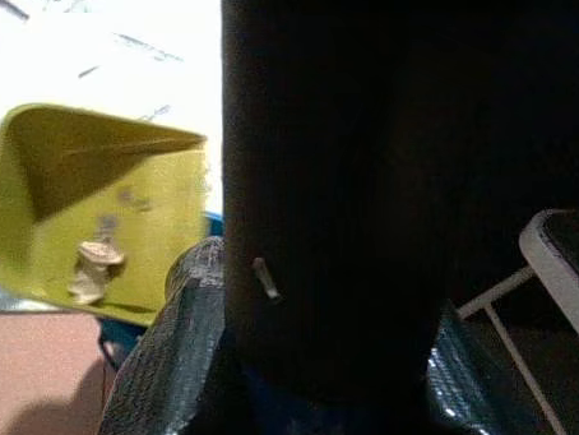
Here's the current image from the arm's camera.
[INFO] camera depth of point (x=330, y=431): 2.4 in
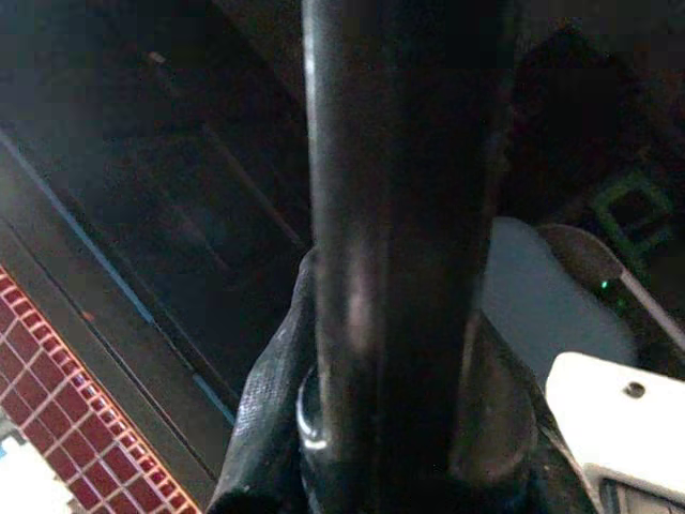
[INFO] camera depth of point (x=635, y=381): 4.2 in
